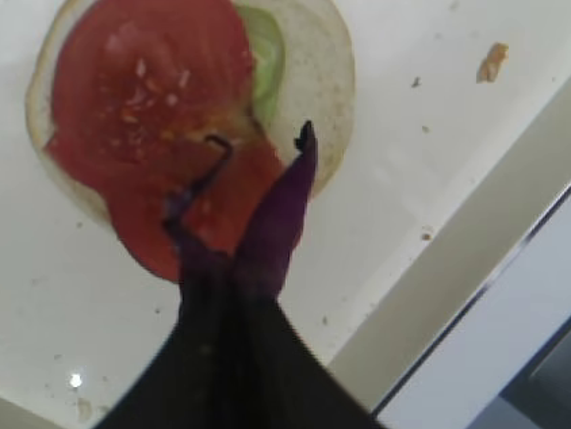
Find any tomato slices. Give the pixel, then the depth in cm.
(146,64), 16.6 cm
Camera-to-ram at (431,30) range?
I can't spot any ram.
